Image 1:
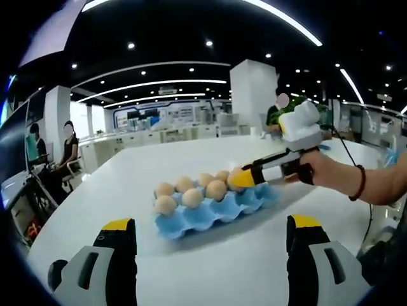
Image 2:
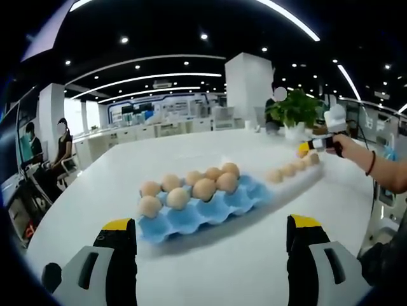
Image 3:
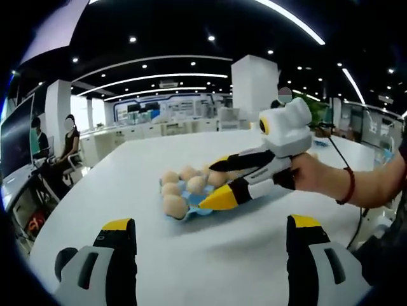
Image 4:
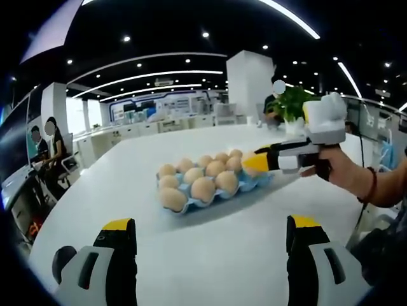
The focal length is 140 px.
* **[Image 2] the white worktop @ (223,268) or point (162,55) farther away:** point (162,55)
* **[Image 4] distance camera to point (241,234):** 0.17 metres
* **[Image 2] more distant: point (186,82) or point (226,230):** point (186,82)
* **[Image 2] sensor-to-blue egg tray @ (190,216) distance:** 0.19 metres
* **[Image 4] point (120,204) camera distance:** 0.23 metres
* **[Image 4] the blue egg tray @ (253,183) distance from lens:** 0.25 metres
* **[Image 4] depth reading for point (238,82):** 3.44 metres
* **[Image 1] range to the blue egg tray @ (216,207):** 0.22 metres
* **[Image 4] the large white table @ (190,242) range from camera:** 0.16 metres
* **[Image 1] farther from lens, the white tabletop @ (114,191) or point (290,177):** the white tabletop @ (114,191)
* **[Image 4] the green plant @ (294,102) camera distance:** 0.67 metres
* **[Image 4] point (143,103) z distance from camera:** 5.03 metres
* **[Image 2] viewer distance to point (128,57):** 2.55 metres
